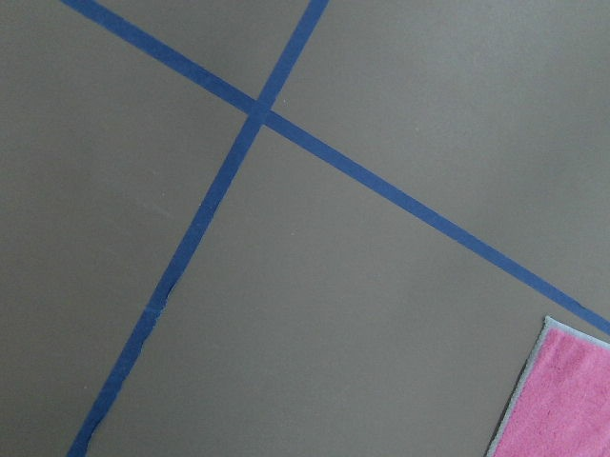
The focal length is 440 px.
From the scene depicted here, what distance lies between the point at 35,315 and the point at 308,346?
166 mm

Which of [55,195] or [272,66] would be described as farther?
[272,66]

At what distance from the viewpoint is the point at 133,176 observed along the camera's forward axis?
0.847ft

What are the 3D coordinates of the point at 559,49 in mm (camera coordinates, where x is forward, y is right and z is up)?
(334, 193, 138)

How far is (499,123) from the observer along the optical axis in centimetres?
32.6

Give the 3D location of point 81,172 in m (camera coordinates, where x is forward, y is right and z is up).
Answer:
(0.250, -0.127, 0.033)

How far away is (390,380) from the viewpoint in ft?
1.059

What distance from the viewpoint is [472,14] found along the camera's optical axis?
12.18 inches

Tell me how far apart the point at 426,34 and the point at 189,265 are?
0.220 metres

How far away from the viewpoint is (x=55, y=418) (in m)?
0.260

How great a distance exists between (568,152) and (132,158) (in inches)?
12.61

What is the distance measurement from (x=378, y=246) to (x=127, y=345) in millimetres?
174

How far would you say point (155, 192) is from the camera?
263 millimetres

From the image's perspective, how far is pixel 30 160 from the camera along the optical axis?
242mm

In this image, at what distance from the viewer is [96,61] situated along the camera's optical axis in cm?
24.6

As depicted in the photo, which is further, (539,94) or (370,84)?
(539,94)

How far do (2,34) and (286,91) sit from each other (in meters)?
0.156

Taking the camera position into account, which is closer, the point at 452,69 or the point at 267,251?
the point at 267,251

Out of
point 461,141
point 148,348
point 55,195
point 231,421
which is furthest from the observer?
point 461,141

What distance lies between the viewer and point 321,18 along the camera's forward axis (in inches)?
10.99

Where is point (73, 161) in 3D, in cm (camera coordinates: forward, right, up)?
(24.8, -13.0, 3.9)

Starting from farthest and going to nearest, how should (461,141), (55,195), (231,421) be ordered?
(461,141) → (231,421) → (55,195)

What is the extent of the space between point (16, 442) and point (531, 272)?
370mm
